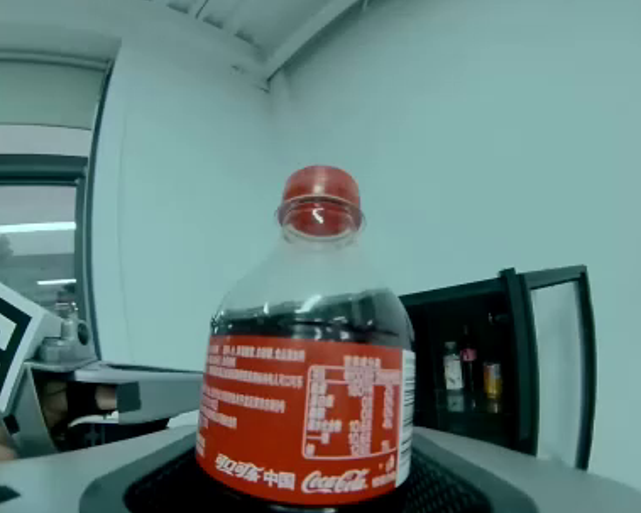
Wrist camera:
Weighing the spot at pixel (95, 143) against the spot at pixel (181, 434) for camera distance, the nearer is the spot at pixel (181, 434).
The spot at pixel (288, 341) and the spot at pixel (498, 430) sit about 98.6 centimetres from each other.
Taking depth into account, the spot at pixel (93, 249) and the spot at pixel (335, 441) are 103.5 centimetres apart.
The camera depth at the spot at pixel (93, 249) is 71.3 centimetres.
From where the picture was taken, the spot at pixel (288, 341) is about 6.3 centimetres away.
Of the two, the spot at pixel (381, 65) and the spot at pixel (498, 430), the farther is the spot at pixel (381, 65).
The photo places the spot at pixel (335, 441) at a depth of 5.5 centimetres.
